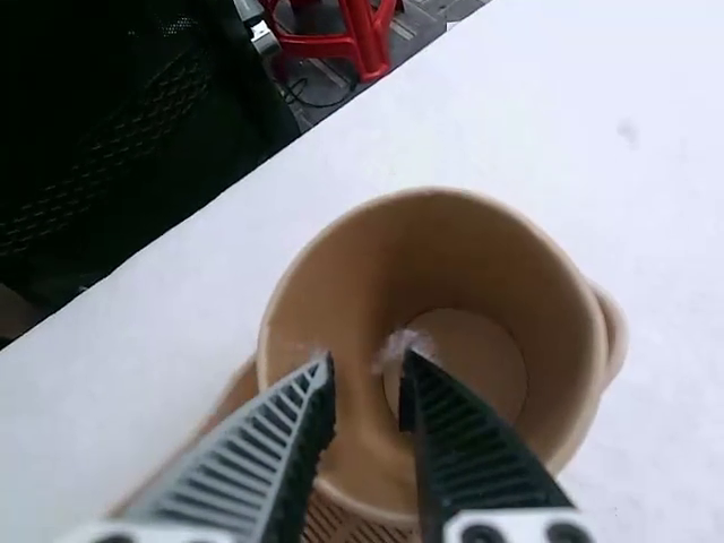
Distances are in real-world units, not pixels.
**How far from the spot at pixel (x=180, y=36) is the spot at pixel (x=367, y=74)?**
Roughly 89.0 centimetres.

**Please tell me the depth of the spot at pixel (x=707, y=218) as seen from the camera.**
I'd say 29.8 centimetres.

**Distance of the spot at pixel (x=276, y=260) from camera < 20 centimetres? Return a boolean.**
false

